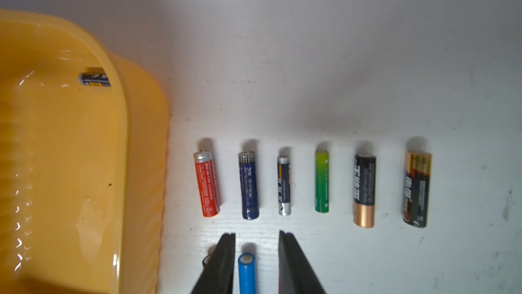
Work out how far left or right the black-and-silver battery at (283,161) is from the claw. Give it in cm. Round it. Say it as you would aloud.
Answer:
right by two centimetres
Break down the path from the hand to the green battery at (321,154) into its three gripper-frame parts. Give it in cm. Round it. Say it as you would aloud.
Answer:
right by five centimetres, up by zero centimetres, forward by six centimetres
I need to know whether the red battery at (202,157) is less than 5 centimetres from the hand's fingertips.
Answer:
no
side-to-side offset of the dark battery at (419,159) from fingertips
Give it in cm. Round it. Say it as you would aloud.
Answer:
right by eleven centimetres
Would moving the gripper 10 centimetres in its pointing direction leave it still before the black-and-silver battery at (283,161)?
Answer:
no
